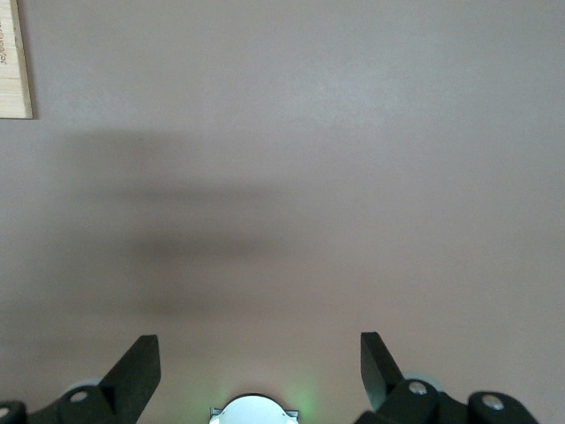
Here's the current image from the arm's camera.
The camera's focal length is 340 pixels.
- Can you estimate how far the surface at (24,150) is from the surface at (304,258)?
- Close to 536 mm.
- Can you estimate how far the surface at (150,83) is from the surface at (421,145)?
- Close to 475 mm.
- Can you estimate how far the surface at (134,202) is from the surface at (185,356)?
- Close to 323 mm.
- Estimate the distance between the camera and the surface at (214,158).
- Looks like 600 mm.
